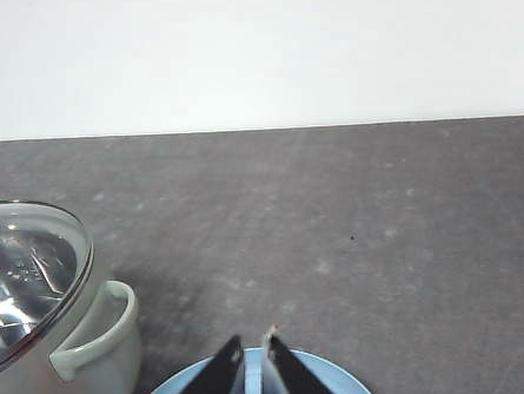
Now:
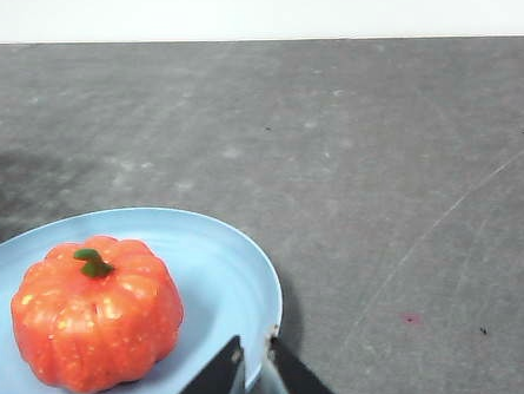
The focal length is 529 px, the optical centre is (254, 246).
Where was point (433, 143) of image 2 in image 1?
[509, 254]
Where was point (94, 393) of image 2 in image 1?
out of view
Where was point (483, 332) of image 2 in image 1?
out of view
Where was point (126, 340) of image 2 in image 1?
out of view
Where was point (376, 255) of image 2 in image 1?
[470, 388]
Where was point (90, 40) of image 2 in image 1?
[172, 131]
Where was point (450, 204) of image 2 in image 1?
out of view
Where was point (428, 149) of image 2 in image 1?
[504, 262]
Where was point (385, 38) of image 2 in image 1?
[448, 118]
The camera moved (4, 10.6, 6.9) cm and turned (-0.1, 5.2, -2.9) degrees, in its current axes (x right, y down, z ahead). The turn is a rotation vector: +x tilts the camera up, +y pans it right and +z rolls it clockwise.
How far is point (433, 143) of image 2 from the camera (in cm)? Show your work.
In image 1: (509, 254)
Lens distortion: small
Corrected for the turn = (509, 254) rotated by (0.1, -5.2, 2.9) degrees = (452, 264)
Disparity in y = 264 - 143 = 121 px
Pixels from centre = 264 - 246 = 18 px
Depth = (focal length * move down - pixels from centre * move ahead) / disparity = (529 * 10.6 - 18 * 6.9) / 121 = (5607.4 - 124.2) / 121 = 5483.2 / 121 = 45.3 cm
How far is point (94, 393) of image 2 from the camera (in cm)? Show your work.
In image 1: out of view, so can't triangulate
Depth: about 26.4 cm
